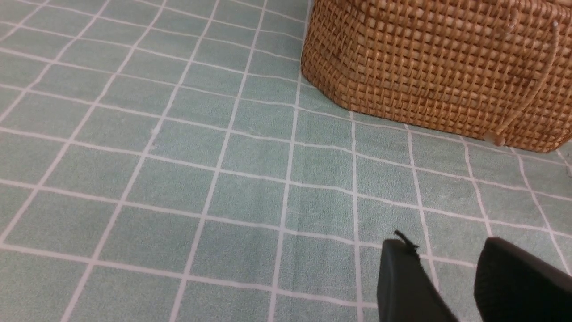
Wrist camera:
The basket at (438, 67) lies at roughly 302 millimetres from the camera.
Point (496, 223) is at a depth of 280 millimetres.
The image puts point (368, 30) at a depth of 289 millimetres.
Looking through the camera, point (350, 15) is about 293 millimetres away.
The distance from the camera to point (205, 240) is 226 millimetres.
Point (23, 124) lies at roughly 258 millimetres from the camera.
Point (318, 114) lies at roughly 325 millimetres from the camera.
